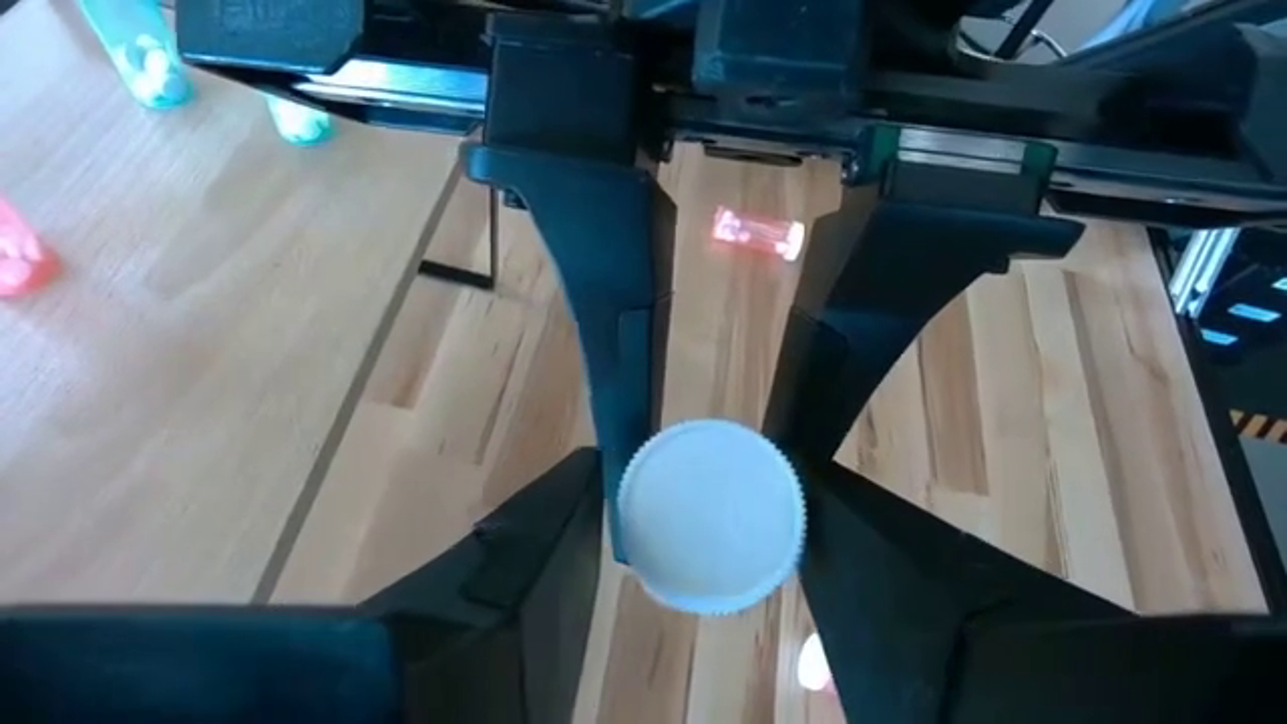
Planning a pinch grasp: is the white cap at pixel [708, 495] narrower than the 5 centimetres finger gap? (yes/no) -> Yes.
